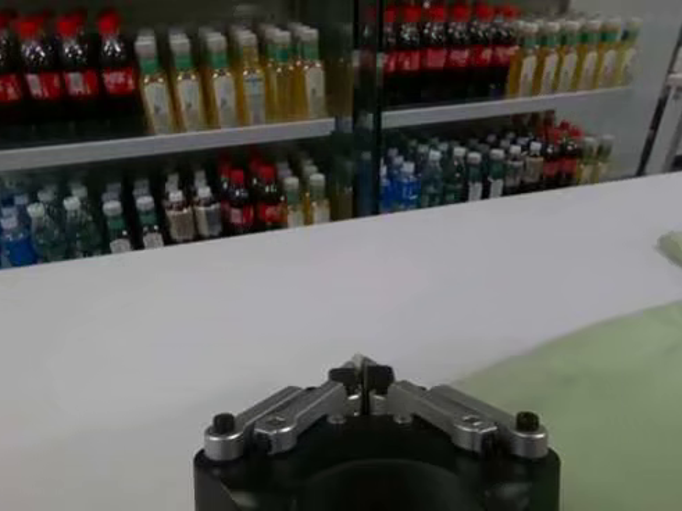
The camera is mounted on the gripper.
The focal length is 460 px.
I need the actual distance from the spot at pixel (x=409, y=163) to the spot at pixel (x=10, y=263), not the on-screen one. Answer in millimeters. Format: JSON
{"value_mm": 1044}
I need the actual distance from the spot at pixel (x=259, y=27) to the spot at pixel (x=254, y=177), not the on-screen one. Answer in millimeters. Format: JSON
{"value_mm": 364}
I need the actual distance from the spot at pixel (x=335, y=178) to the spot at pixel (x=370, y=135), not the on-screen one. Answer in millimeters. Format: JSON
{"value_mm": 176}
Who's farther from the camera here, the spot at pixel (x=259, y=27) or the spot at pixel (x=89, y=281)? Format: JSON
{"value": "spot at pixel (x=259, y=27)"}
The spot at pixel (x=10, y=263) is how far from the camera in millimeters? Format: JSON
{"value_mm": 1013}
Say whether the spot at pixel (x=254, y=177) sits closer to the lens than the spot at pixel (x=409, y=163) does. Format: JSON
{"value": true}
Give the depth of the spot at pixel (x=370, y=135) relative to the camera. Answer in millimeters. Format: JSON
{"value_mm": 1078}
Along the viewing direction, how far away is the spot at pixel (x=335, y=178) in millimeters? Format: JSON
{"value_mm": 1212}
